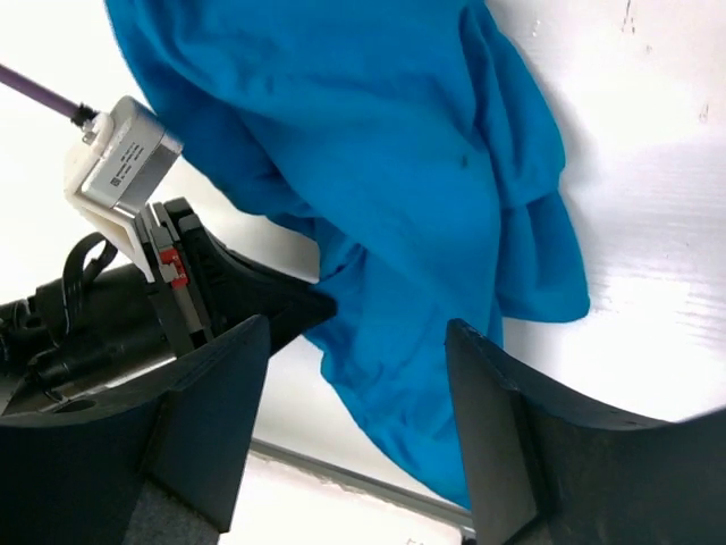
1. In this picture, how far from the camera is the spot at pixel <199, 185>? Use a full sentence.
Measured from the camera, the spot at pixel <199, 185> is 13.4 inches away.
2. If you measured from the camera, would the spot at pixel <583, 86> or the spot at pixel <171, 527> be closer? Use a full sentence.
Of the spot at pixel <171, 527> and the spot at pixel <583, 86>, the one nearer the lens is the spot at pixel <171, 527>.
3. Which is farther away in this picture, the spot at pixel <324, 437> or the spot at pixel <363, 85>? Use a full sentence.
Of the spot at pixel <324, 437> and the spot at pixel <363, 85>, the more distant from the viewpoint is the spot at pixel <324, 437>.
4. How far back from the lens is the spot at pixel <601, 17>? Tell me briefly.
The depth of the spot at pixel <601, 17> is 7.9 inches.
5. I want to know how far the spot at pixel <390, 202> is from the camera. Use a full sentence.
From the lens, the spot at pixel <390, 202> is about 8.9 inches away.
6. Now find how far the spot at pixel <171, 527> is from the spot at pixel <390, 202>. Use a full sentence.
Taking depth into account, the spot at pixel <390, 202> and the spot at pixel <171, 527> are 6.8 inches apart.
